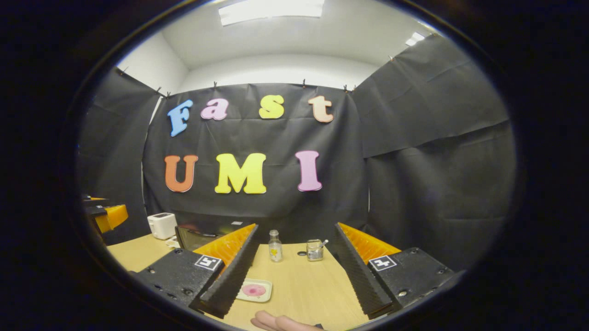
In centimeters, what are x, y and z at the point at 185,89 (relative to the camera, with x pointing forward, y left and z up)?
(136.4, 155.1, 125.5)

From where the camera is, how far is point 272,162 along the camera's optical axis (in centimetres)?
102.8

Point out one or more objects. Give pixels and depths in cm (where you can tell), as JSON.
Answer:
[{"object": "oven", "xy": [196, 236], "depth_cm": 51.4}, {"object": "utensil", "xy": [314, 249], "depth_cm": 60.8}, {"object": "small glass bottle", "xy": [275, 246]}]

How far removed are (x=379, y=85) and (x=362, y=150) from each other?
652mm

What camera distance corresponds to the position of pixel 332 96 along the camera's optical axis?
124.2 cm

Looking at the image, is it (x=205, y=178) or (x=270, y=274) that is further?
(x=205, y=178)

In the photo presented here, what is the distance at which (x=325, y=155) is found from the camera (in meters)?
1.053

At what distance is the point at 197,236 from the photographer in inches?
20.26

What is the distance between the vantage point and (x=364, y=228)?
967 mm

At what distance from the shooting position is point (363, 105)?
43.29 inches

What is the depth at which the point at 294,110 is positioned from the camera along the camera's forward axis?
3.767 feet

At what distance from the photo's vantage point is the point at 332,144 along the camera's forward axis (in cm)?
107.8

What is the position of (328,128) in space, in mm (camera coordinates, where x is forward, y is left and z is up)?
(1118, -262, 365)

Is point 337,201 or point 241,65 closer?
point 337,201

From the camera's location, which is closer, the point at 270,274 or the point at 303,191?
the point at 270,274

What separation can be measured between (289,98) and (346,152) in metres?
0.726

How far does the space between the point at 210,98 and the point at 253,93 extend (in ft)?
1.339

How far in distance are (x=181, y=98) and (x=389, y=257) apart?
175.9cm
